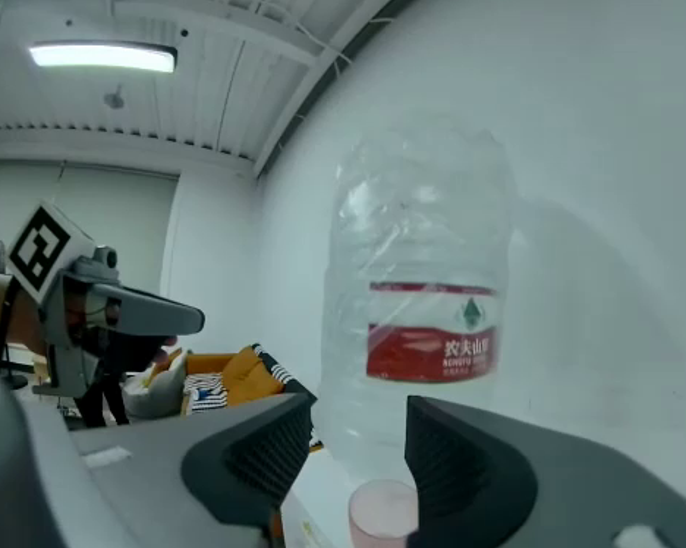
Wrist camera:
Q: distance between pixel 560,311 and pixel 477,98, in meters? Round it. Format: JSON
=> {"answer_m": 0.62}
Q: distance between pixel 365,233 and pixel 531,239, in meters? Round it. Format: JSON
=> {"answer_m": 0.38}
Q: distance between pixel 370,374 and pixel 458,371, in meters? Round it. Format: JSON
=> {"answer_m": 0.09}
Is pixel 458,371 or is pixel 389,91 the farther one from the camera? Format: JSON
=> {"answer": "pixel 389,91"}
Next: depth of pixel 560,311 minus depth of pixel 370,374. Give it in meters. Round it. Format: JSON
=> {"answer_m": 0.08}
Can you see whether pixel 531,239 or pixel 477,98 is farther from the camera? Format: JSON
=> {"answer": "pixel 477,98"}
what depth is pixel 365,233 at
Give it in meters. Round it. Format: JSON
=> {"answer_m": 0.25}
